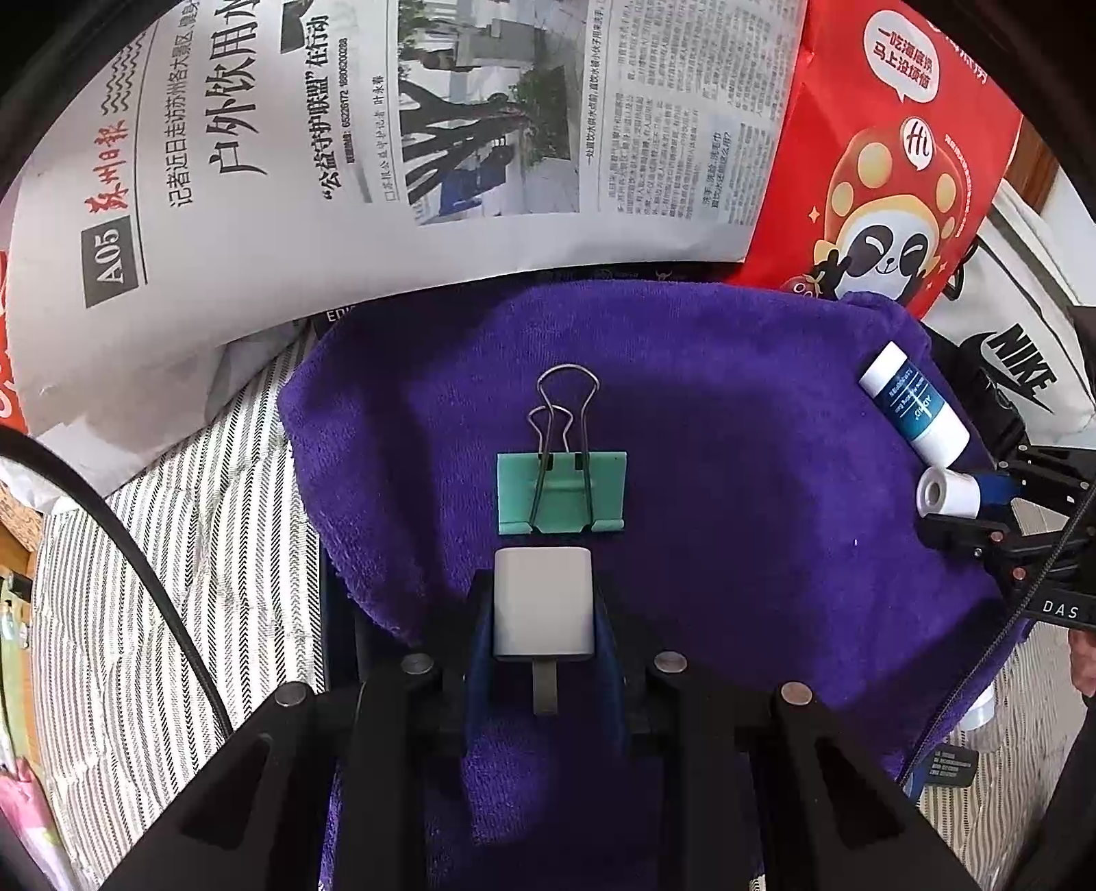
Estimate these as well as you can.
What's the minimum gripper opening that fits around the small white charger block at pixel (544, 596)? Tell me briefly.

Somewhere near 2.5 cm.

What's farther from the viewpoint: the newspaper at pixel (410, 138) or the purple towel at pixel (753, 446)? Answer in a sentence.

That's the purple towel.

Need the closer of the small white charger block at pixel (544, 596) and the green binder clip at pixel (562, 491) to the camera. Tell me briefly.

the small white charger block

